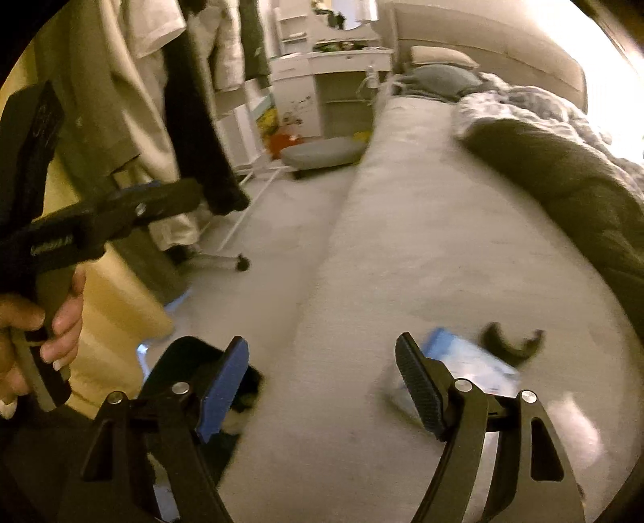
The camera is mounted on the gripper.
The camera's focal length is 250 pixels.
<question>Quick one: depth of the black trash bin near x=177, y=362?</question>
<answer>The black trash bin near x=177, y=362 sits about 336 millimeters away.</answer>
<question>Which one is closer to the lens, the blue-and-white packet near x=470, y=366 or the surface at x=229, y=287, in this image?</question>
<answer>Looks like the blue-and-white packet near x=470, y=366.</answer>
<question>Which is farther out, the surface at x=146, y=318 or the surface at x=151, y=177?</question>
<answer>My answer is the surface at x=146, y=318.</answer>
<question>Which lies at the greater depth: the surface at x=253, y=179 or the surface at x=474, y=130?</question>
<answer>That would be the surface at x=253, y=179.</answer>
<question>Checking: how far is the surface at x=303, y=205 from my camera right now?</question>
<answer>Estimated at 1052 millimeters.</answer>
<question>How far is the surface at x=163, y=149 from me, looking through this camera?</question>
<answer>I'd say 406 millimeters.</answer>
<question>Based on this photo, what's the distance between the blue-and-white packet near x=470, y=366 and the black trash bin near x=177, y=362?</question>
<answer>About 404 millimeters apart.</answer>
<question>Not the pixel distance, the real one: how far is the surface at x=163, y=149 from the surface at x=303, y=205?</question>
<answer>approx 698 millimeters</answer>
